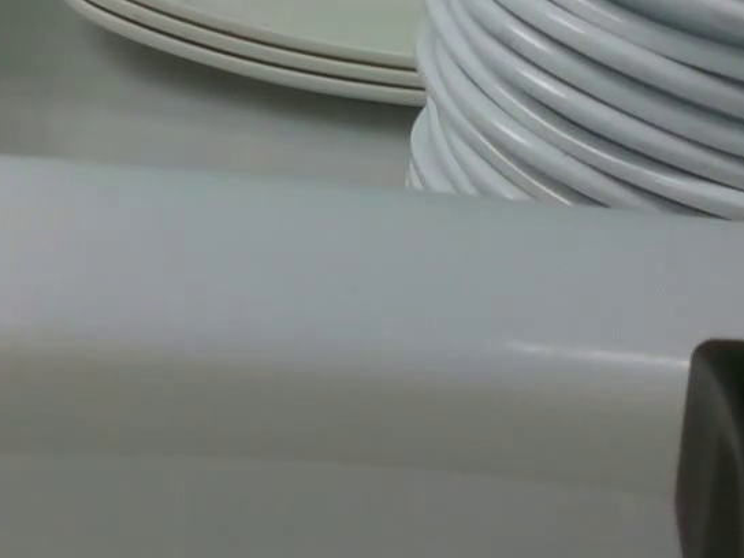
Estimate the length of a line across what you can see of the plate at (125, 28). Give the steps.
Physical size: about 11.8 cm
Opposite edges: (71, 7), (403, 105)
Size in pixels = sqrt((403 - 71)^2 + (105 - 7)^2) = 346 px
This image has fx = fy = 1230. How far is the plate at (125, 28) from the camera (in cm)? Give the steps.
Distance = focal length * physical size / size in pixels = 1230 * 11.8 / 346 = 41.9 cm
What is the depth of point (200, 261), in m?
0.142
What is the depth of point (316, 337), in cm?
13.5
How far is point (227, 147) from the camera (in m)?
0.408
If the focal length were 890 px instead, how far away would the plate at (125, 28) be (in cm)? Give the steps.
Distance = focal length * physical size / size in pixels = 890 * 11.8 / 346 = 30.4 cm
